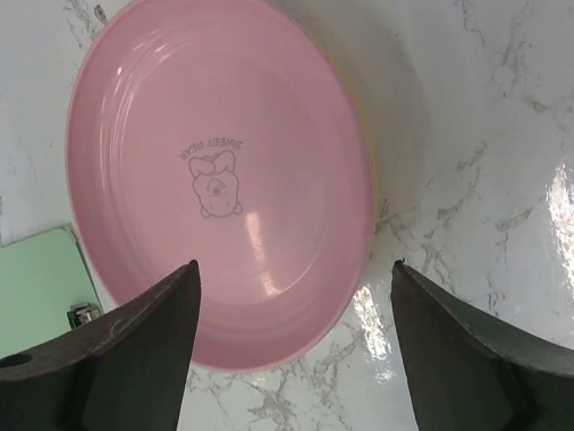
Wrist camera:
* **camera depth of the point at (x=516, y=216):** 19.6 centimeters
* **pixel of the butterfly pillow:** Butterfly pillow not visible
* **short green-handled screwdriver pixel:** Not in this picture
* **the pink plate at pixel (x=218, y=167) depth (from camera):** 25.5 centimeters
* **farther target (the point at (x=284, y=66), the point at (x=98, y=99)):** The point at (x=98, y=99)
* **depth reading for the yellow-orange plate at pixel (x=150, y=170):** Not in this picture
